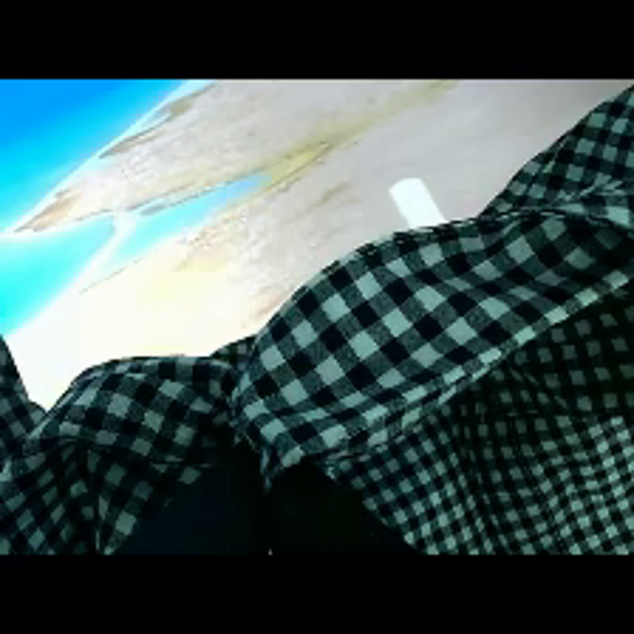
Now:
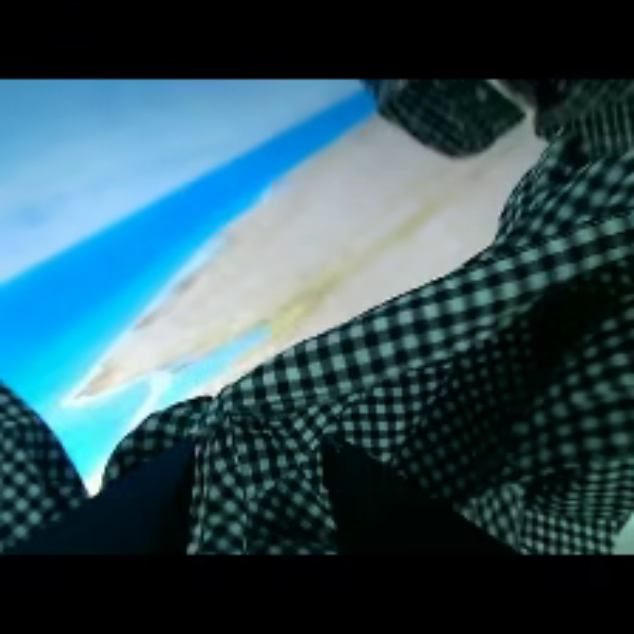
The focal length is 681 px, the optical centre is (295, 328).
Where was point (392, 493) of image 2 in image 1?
on the gripper
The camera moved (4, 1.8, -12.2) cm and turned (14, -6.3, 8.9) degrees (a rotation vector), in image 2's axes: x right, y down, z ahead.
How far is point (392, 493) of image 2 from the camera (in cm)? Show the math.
In image 1: it moves with the camera, so can't triangulate
Depth ≈ 12.5 cm
